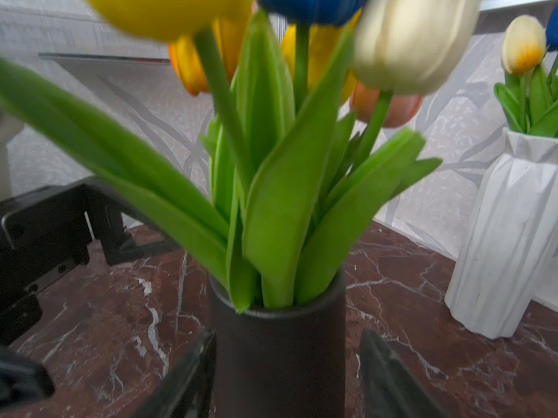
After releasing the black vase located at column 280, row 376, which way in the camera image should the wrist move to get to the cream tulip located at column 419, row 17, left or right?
Right
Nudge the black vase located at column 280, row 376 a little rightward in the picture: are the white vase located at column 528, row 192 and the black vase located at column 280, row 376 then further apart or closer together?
Closer together
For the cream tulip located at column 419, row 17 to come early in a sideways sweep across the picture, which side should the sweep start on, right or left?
Right
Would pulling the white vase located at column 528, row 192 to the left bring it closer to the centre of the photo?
Yes
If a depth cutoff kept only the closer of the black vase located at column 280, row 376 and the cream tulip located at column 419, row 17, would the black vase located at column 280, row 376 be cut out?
Yes
